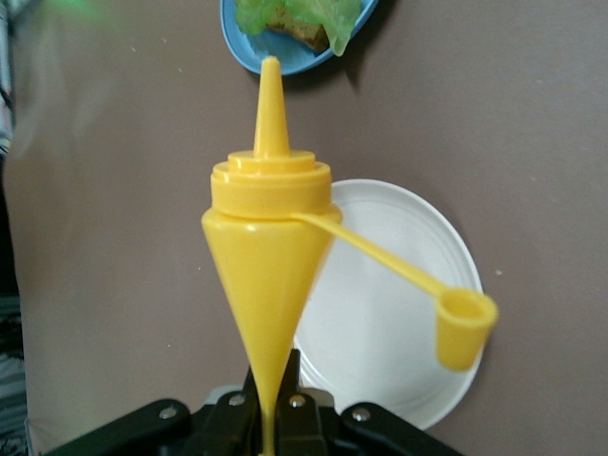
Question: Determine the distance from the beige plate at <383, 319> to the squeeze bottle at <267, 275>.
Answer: roughly 21.3 centimetres

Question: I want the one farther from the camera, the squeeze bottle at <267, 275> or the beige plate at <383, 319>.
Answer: The beige plate is the farther one.

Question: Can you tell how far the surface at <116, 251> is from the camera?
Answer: Depth: 56.5 centimetres.

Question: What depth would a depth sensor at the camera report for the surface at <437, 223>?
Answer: 27.9 centimetres, roughly.

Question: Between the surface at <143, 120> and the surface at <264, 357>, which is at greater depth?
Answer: Farther: the surface at <143, 120>

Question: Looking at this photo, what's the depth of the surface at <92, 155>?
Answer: Somewhere near 63.9 centimetres.

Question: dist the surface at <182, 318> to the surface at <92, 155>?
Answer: Somewhere around 35.4 centimetres.

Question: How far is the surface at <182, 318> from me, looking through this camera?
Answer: About 46.2 centimetres from the camera.

